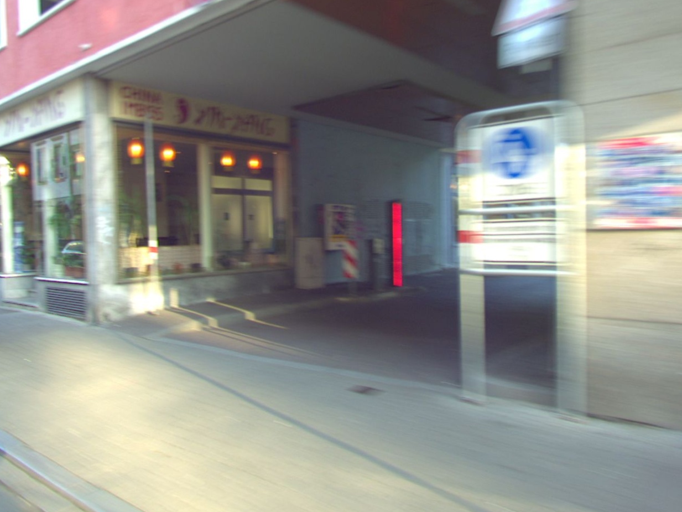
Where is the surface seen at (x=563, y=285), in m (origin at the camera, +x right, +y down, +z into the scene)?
(5.23, 0.66, 13.58)

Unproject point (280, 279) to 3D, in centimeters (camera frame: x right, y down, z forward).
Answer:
(-129, 48, 1160)

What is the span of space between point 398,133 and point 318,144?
8.13 ft

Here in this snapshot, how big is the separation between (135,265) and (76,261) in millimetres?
1519

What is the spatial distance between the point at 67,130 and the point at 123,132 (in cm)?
95

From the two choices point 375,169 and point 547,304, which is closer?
point 547,304

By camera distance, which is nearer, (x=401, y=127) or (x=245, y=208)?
(x=401, y=127)

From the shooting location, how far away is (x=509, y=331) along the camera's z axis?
7527 mm

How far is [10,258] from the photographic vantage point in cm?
1102

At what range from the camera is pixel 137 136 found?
31.5ft

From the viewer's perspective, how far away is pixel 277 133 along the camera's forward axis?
1151 centimetres

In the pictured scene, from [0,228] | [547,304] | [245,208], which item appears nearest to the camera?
[547,304]

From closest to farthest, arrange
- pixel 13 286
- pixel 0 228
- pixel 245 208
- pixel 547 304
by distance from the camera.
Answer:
pixel 547 304 < pixel 13 286 < pixel 0 228 < pixel 245 208

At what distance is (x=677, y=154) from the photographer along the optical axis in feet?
12.0

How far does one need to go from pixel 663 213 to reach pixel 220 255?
8.24 meters

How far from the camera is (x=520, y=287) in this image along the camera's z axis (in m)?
13.5

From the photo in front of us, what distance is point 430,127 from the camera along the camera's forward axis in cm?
1317

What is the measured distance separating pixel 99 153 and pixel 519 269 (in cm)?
1345

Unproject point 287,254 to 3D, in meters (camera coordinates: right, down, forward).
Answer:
(-1.18, -0.02, 11.91)

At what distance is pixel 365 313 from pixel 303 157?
4.21 meters

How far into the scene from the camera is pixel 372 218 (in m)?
14.3

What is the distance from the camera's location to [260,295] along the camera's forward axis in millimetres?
10905

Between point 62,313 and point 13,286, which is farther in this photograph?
point 13,286
